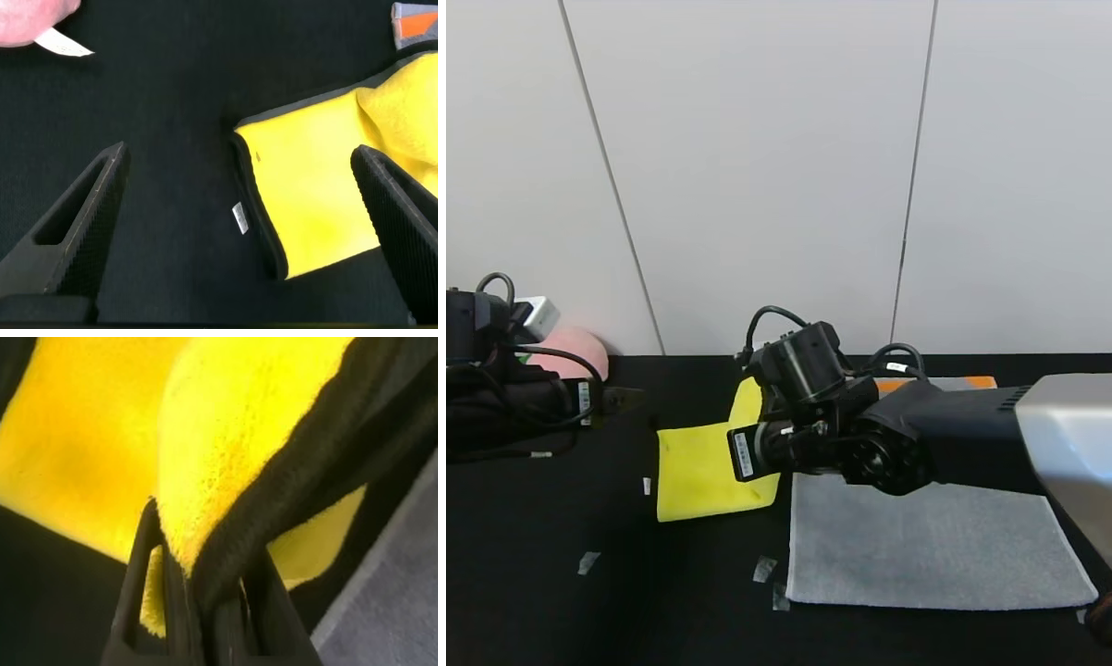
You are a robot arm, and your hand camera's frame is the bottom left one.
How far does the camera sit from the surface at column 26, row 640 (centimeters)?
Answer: 22.0
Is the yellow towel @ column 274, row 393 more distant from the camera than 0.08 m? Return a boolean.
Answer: True
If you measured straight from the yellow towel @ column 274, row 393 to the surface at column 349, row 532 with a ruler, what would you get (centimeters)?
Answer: 10.0
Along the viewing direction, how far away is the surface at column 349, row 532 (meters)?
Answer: 0.205
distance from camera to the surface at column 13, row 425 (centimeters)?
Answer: 22.8
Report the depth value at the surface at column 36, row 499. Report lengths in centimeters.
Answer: 22.0
